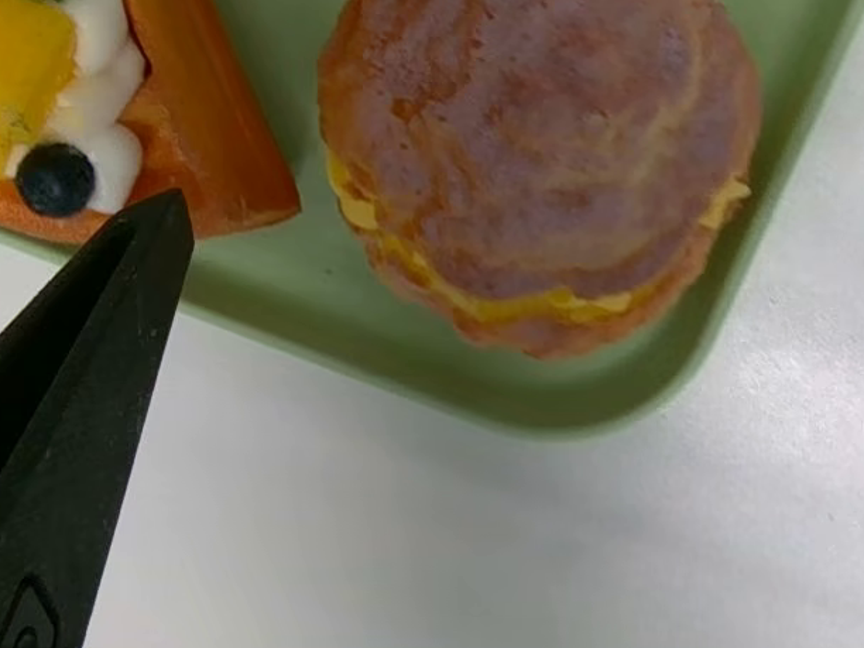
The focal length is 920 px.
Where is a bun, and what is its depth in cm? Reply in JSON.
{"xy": [537, 117], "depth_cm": 12.8}
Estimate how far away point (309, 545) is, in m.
0.213
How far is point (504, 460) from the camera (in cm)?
20.1
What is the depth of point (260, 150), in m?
0.173
